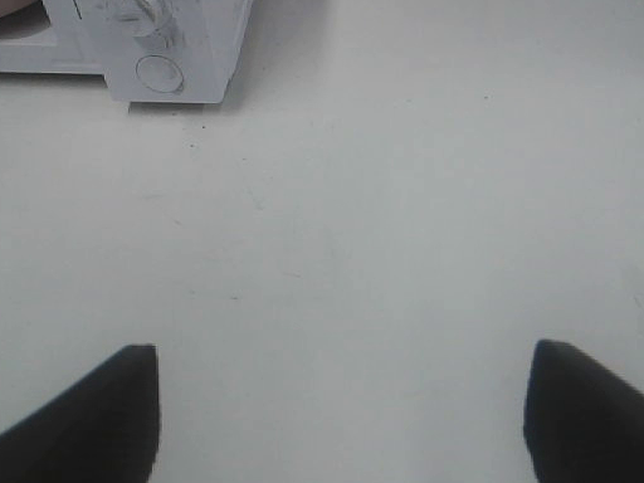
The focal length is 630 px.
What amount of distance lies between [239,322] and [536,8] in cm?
45.3

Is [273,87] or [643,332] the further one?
[273,87]

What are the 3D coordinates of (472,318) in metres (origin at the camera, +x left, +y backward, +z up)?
(-0.097, -0.402, -0.050)

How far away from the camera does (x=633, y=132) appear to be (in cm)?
50.8

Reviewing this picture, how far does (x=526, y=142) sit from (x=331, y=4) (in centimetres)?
26.6

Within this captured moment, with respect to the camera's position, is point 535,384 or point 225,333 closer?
point 535,384

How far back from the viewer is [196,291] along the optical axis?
42.6 centimetres

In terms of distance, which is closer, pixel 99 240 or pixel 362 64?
pixel 99 240

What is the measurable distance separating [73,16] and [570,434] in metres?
0.473

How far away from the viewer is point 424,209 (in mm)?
463

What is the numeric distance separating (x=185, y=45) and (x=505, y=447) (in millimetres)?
358

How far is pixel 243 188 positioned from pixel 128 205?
0.086 meters

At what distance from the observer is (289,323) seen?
15.99 inches

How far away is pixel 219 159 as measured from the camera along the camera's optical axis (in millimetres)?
505

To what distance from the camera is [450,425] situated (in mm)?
359

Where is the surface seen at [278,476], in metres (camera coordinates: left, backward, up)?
(0.023, -0.347, -0.127)

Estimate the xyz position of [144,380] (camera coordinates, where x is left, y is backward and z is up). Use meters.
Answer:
(0.031, -0.111, -0.024)

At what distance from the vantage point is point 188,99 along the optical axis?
0.523 m

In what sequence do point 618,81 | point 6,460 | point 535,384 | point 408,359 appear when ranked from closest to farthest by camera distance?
1. point 6,460
2. point 535,384
3. point 408,359
4. point 618,81

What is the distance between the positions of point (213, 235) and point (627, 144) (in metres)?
0.336

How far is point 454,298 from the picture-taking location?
0.412m

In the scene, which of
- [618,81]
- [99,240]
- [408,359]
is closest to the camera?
[408,359]

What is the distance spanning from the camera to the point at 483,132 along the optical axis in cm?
51.5
